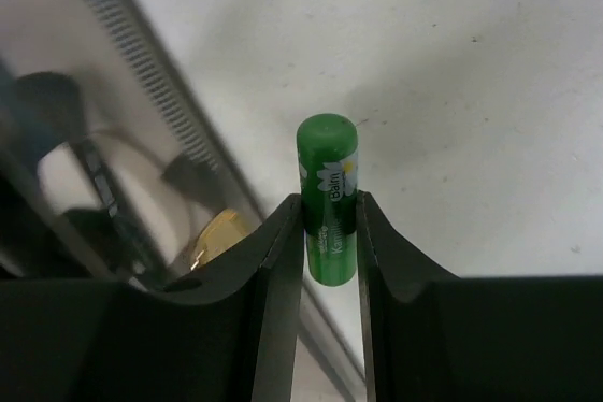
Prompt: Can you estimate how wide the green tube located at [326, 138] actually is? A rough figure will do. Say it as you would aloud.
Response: sixteen millimetres

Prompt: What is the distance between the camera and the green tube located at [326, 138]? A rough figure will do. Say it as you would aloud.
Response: one hundred eighteen millimetres

